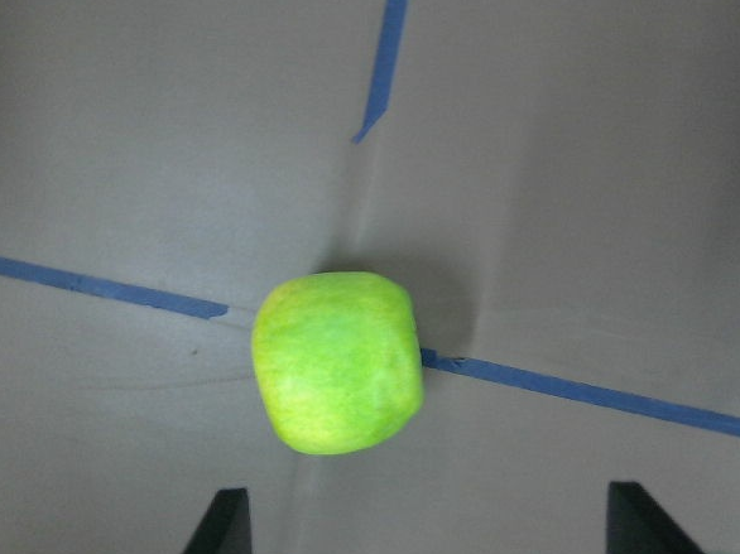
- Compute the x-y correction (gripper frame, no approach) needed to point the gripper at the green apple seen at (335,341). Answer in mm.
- Left 31 millimetres, up 27 millimetres.
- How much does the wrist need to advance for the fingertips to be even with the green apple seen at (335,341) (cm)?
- Around 8.1 centimetres.
